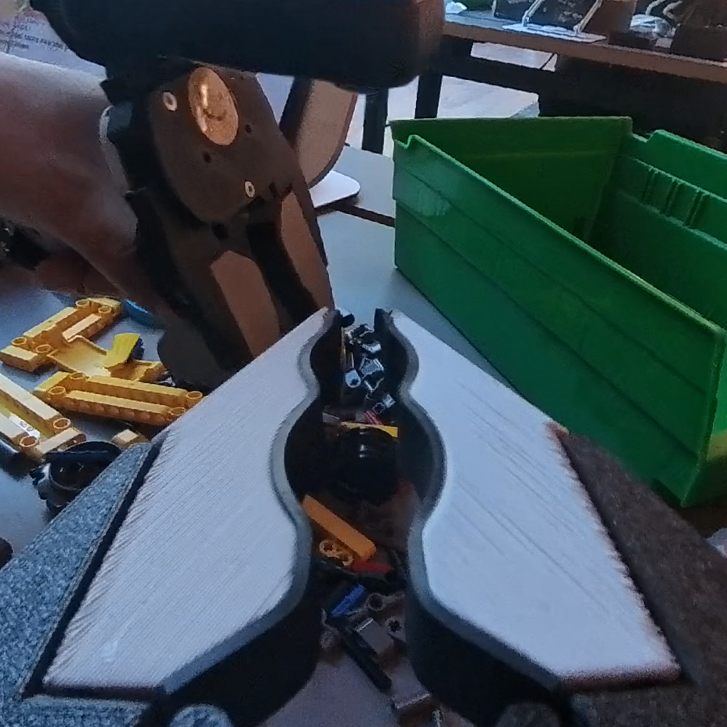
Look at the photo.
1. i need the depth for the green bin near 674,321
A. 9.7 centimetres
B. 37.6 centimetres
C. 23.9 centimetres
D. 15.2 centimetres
C.
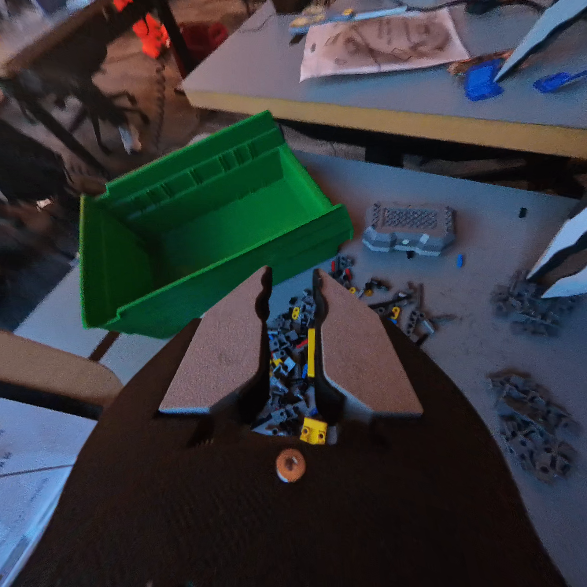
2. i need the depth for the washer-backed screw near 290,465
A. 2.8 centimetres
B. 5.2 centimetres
B.
